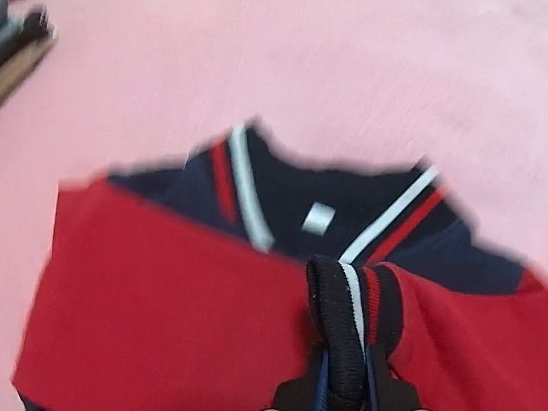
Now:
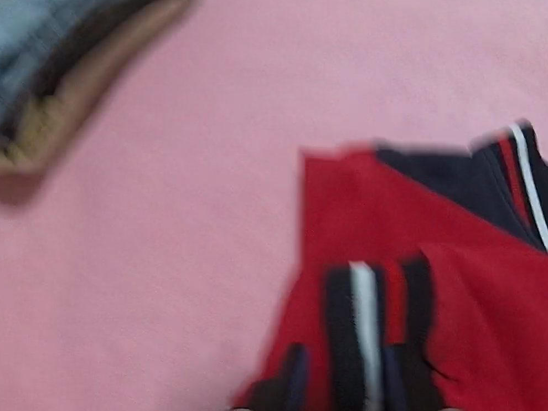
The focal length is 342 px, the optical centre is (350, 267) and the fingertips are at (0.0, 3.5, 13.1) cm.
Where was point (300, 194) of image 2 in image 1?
[54, 226]
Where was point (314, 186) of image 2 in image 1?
[62, 217]
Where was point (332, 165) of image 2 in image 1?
[78, 195]
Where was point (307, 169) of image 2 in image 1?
[58, 202]
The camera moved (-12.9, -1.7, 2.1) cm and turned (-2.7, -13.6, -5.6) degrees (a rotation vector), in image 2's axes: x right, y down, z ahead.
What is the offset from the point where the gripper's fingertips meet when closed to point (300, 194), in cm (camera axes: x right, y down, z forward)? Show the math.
Match in image 1: (54, 226)
Lens distortion: too large to triangulate
Depth: about 20.0 cm
Right of the camera: about -3.0 cm
Down from the camera: about -4.4 cm
From the fingertips = (right, down, depth) - fingertips = (-3.0, -4.4, 20.0) - (0.0, 3.5, 13.1) = (-3.0, -7.9, 6.9) cm
Is that point where the fingertips would close? no
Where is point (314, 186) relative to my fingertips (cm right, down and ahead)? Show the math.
Match in image 1: (62, 217)
Lens distortion: too large to triangulate
Depth: about 19.4 cm
Right of the camera = (x - centre x) * depth / focal length = (314 - 350) * 19.4 / 342 = -2.0 cm
Down from the camera = (y - centre y) * depth / focal length = (186 - 267) * 19.4 / 342 = -4.6 cm
From the fingertips = (right, down, depth) - fingertips = (-2.0, -4.6, 19.4) - (0.0, 3.5, 13.1) = (-2.0, -8.1, 6.3) cm
Is that point where the fingertips would close? no
